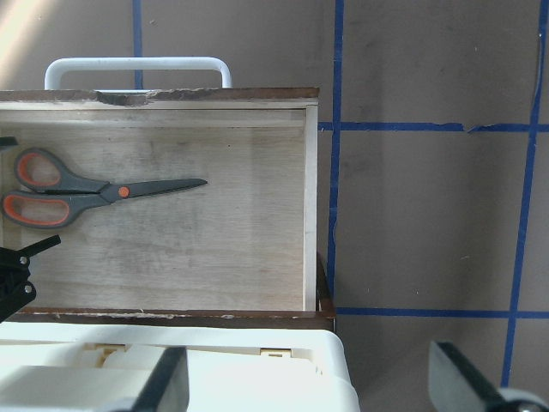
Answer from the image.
Compared with the jaws, is the handle at [39, 210] on the left or the right?
[a] left [b] right
a
Along the line the hand is pointing, how far ahead of the fingertips does the handle at [39, 210] lie?
[a] 48.6 centimetres [b] 4.9 centimetres [c] 22.6 centimetres [d] 10.5 centimetres
c
To have my jaws aim straight at the handle at [39, 210], which way in my camera view: up or down?
[a] up [b] down
a
